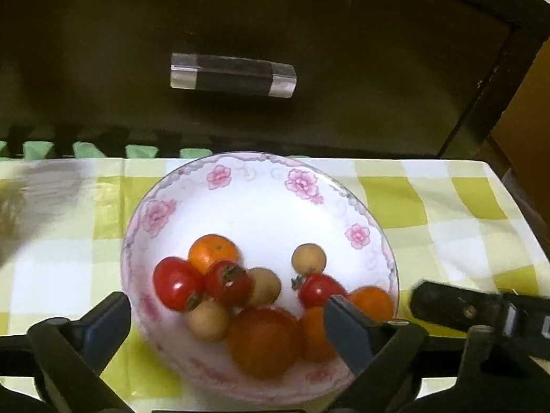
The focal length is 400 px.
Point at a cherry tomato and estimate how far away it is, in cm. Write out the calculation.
Pixel: (179, 286)
Opposite edges: (155, 266), (198, 303)
Span in pixels = √((198 − 155)² + (303 − 266)²) = 57 px
Real span ≈ 3.3 cm
Depth = focal length × real span / span in pixels = 400 × 3.3 / 57 = 23.2 cm
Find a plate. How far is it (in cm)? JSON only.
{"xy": [270, 204], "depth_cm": 30.4}
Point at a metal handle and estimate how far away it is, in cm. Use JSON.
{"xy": [191, 71], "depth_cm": 26.2}
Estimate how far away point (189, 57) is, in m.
0.268
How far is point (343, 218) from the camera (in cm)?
29.3
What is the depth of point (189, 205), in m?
0.284
